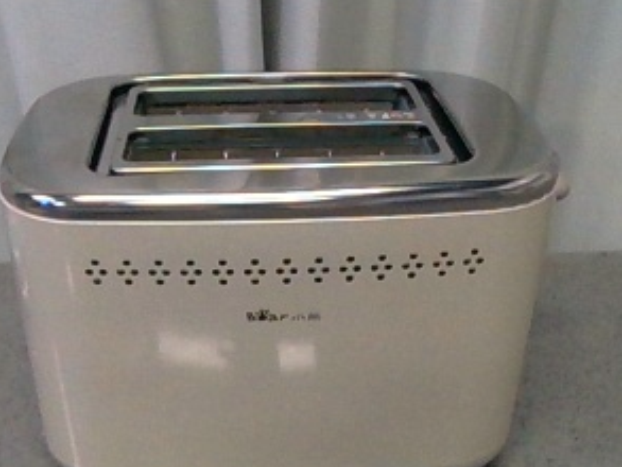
Out of point (478, 423) and point (512, 9), closest to the camera is point (478, 423).
Out of point (521, 400) and point (77, 211), closest to the camera is point (77, 211).
Out of point (181, 196) and point (160, 423), closest to the camera is point (181, 196).
Point (417, 304) has a depth from the camera of 0.374 m.
The estimated distance from point (181, 196) to point (521, 400) is 0.276 m.
